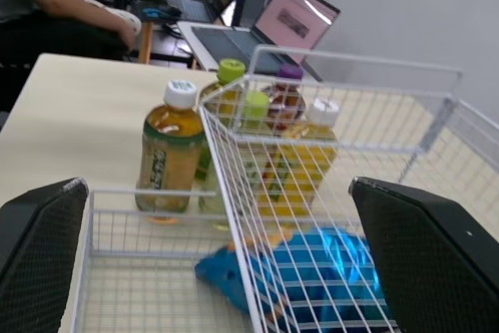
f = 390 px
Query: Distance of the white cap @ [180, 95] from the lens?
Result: 35.4 centimeters
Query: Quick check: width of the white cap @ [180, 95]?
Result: 2.9 centimeters
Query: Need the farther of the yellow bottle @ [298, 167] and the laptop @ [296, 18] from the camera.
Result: The laptop
